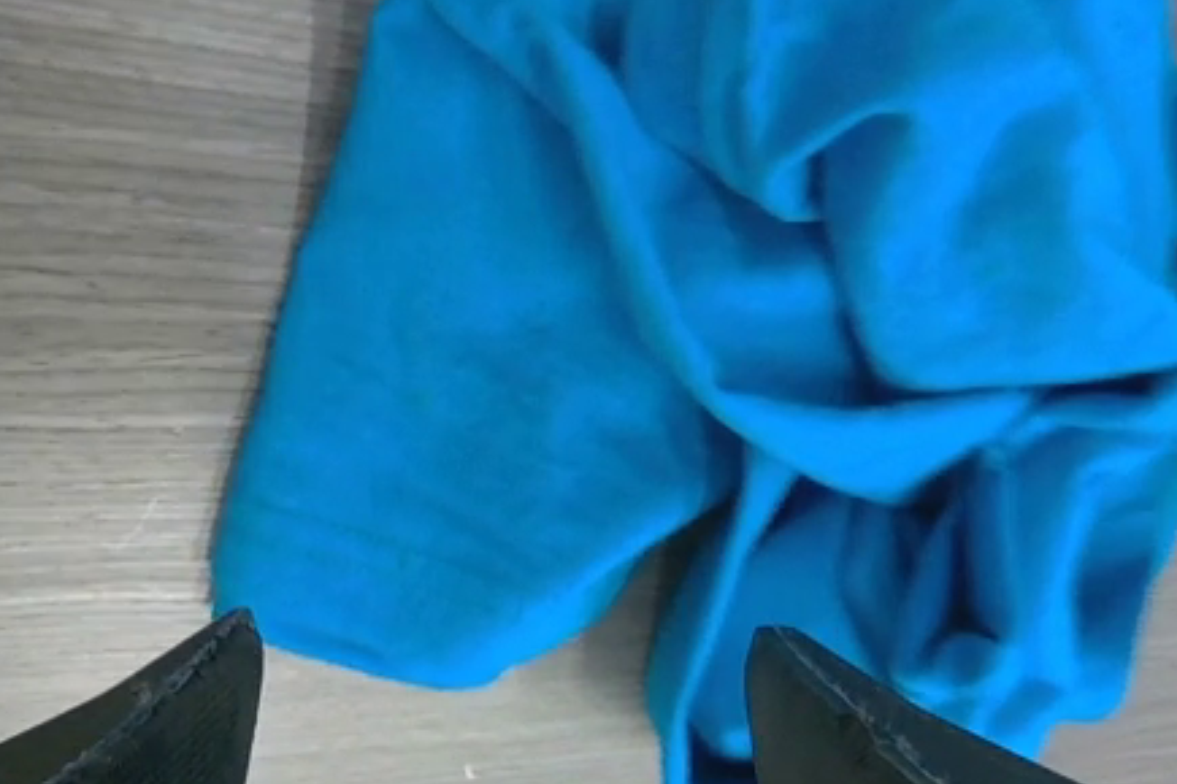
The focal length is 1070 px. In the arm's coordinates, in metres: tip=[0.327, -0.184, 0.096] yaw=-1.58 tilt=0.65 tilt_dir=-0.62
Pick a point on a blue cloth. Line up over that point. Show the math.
Blue cloth: pixel (810, 220)
Where the gripper would land: (377, 481)
Gap right in the picture: about 0.067 m
Gap up in the picture: about 0.052 m
Picture right, in the arm's axes = (cos(yaw), sin(yaw)) = (cos(-1.58), sin(-1.58)) = (-0.009, -1.000)
Picture up, in the arm's axes = (-sin(yaw), cos(yaw)) = (1.000, -0.009)
Move = gap right * picture right + gap up * picture up = 0.067 * (-0.009, -1.000) + 0.052 * (1.000, -0.009) = (0.051, -0.067) m
Goal = tip + move = (0.327, -0.184) + (0.051, -0.067) = (0.378, -0.251) m
Length of the move = sqrt(0.051^2 + (-0.067)^2) = 0.084 m
Lined up before moving (within 0.02 m)? 0.084 >= 0.02, so no
